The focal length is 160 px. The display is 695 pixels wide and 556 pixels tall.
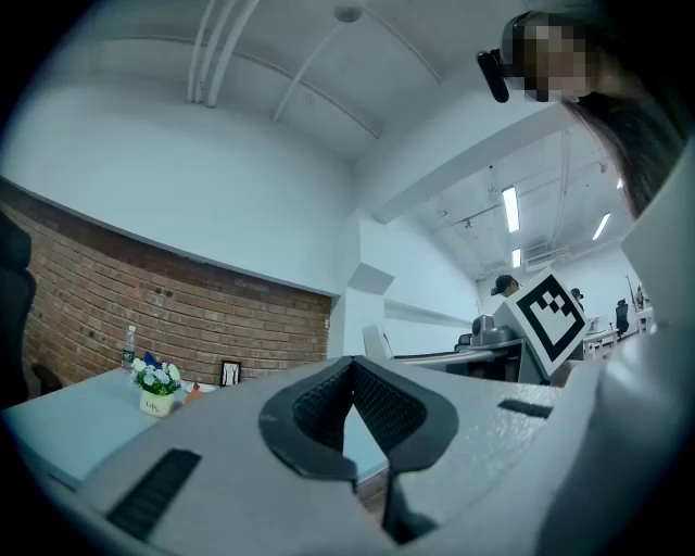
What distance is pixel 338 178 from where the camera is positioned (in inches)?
64.10

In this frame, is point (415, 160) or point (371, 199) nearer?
point (415, 160)

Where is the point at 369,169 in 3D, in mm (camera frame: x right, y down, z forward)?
(228, -1198, 1625)

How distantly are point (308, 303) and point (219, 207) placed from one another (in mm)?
879

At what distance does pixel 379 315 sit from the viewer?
1335 mm

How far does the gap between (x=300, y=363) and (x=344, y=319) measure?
1.406 ft

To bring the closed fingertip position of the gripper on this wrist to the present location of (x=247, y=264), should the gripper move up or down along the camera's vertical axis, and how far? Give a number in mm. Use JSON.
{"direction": "up", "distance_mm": 130}

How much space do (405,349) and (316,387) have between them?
200.2cm

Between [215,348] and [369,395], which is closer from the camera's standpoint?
[369,395]

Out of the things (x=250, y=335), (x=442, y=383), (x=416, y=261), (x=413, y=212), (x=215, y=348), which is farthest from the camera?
(x=413, y=212)

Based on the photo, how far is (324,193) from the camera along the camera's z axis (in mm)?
1420

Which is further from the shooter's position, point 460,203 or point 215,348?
point 460,203

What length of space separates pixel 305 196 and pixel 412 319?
1853 mm

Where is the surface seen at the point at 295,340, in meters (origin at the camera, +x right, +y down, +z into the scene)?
(-0.362, 0.428, 1.050)

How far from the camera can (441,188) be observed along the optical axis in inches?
44.02

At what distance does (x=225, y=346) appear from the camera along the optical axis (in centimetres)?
76.4

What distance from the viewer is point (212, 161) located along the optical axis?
809mm

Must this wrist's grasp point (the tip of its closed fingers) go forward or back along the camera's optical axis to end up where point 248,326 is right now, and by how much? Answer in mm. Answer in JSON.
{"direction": "forward", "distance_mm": 773}

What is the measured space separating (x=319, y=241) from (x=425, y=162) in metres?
1.04

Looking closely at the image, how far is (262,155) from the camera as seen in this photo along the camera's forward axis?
3.560 ft

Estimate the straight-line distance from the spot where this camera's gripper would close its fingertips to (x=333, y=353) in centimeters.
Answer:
111.0

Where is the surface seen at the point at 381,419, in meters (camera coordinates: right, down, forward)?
(0.018, 0.077, 0.071)

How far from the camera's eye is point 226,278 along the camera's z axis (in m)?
0.87

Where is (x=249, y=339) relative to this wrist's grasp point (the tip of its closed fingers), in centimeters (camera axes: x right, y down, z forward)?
(-60.7, 31.7, 75.5)

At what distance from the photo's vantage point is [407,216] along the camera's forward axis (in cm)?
246.6

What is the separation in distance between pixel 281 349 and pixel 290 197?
1.11 metres

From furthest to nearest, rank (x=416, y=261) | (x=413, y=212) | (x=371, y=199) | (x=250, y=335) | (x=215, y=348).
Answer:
(x=413, y=212) > (x=416, y=261) > (x=371, y=199) > (x=250, y=335) > (x=215, y=348)
